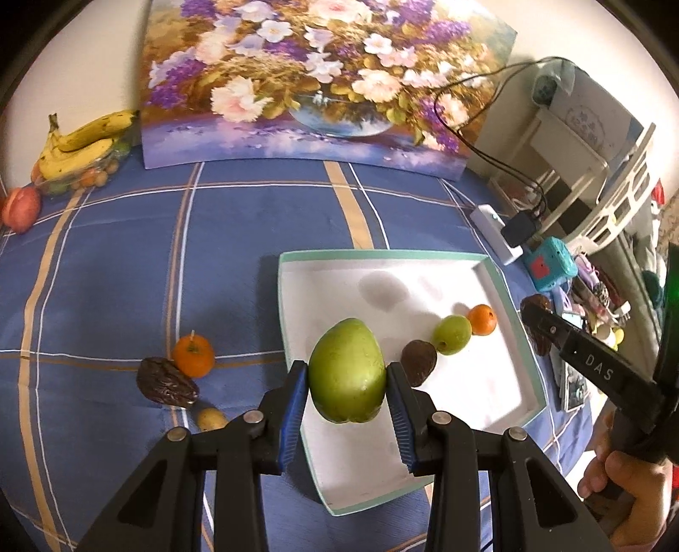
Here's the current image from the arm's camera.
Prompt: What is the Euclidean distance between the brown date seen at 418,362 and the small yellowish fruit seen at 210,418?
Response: Around 18cm, point to point.

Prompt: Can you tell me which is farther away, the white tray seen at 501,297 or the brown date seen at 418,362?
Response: The white tray is the farther one.

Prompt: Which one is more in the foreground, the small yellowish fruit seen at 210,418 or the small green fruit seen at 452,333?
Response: the small yellowish fruit

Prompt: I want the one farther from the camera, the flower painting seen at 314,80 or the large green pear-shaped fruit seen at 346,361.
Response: The flower painting is the farther one.

